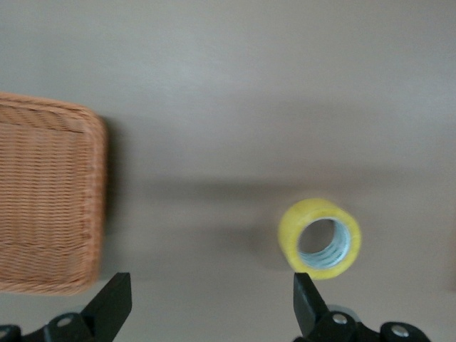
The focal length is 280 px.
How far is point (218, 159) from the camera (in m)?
0.396
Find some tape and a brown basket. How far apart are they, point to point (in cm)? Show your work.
Tape: at (325, 263), depth ≈ 40.4 cm
Brown basket: at (53, 140), depth ≈ 37.1 cm
Difference across the image ≈ 41.9 cm
Depth difference = 40.4 - 37.1 = 3.3 cm
Distance = √(difference across the image² + depth difference²) = √(41.9² + 3.3²) = 42.0 cm
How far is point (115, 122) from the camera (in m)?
0.376
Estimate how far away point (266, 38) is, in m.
0.374
